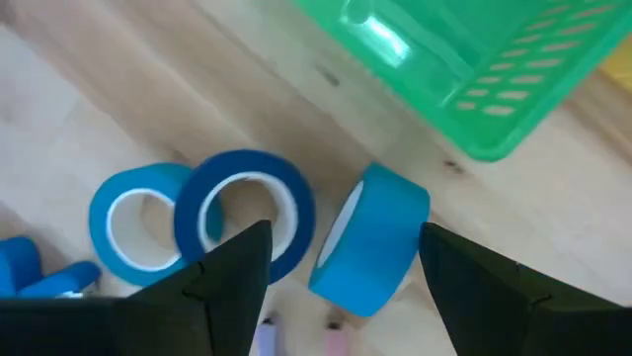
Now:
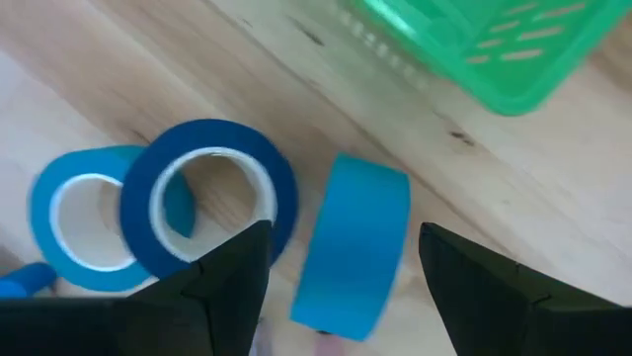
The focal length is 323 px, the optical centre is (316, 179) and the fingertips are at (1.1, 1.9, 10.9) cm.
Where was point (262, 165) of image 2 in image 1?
[287, 187]
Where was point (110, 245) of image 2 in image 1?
[151, 248]
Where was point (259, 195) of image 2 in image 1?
[282, 211]
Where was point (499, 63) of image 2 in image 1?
[480, 115]
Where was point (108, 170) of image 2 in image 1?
[155, 185]
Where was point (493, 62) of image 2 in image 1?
[476, 113]
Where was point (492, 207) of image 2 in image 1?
[480, 226]
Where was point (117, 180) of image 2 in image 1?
[163, 195]
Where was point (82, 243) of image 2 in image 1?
[131, 246]
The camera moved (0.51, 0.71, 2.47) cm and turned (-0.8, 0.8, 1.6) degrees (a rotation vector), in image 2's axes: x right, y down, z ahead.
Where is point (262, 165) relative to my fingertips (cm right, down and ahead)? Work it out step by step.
Match in image 1: (287, 187)
Lens distortion: small
With the camera's turn undone = (287, 187) rotated by (0.8, -0.8, -1.6) degrees = (283, 183)
Shift in x = 283 - 262 = 21 px
Pixels from centre = 283 - 316 = -33 px
Depth = (focal length · move right - pixels from centre · move ahead) / shift = (323 · 0.51 - (-33) · 2.47) / 21 = (164.73 - (-81.51)) / 21 = 246.24 / 21 = 11.7 cm
Right of the camera = (x - centre x) · depth / focal length = (262 - 316) · 11.7 / 323 = -2.0 cm
Down from the camera = (y - centre y) · depth / focal length = (165 - 179) · 11.7 / 323 = -0.5 cm
From the fingertips = (right, down, depth) - fingertips = (-2.0, -0.5, 11.7) - (1.1, 1.9, 10.9) = (-3.1, -2.4, 0.8) cm
Between the fingers? no
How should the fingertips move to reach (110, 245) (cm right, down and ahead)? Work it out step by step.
Match in image 1: (151, 248)
Lens distortion: small
With the camera's turn undone = (151, 248) rotated by (0.8, -0.8, -1.6) degrees = (148, 248)
Shift in x = 148 - 110 = 38 px
Pixels from centre = 148 - 316 = -168 px
Depth = (focal length · move right - pixels from centre · move ahead) / shift = (323 · 0.51 - (-168) · 2.47) / 38 = (164.73 - (-414.96)) / 38 = 579.69 / 38 = 15.3 cm
Right of the camera = (x - centre x) · depth / focal length = (110 - 316) · 15.3 / 323 = -9.8 cm
Down from the camera = (y - centre y) · depth / focal length = (245 - 179) · 15.3 / 323 = 3.1 cm
From the fingertips = (right, down, depth) - fingertips = (-9.8, 3.1, 15.3) - (1.1, 1.9, 10.9) = (-10.9, 1.2, 4.4) cm
Between the fingers? no
